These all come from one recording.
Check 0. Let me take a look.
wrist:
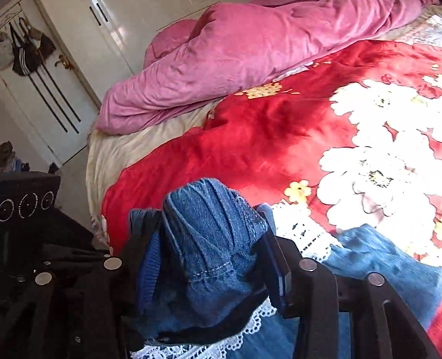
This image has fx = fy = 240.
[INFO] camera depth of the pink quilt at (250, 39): 18 inches
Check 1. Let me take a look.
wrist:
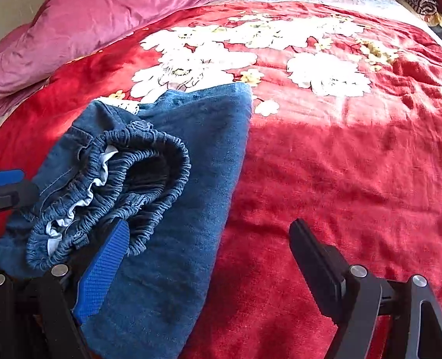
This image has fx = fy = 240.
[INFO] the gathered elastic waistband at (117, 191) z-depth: 5 inches
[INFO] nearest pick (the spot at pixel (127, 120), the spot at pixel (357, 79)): the spot at pixel (127, 120)
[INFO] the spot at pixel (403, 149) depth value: 6 inches
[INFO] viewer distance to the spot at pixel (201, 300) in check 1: 5 inches
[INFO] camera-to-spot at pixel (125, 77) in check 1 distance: 12 inches
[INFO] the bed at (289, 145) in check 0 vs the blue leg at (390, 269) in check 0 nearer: the blue leg
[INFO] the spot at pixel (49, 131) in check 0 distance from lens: 89 inches
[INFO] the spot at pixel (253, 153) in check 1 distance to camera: 7 inches
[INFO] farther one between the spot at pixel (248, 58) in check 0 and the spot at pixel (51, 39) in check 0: the spot at pixel (51, 39) in check 0
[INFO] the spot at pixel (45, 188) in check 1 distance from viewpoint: 6 inches
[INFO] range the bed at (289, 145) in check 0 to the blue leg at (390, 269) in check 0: 8 inches
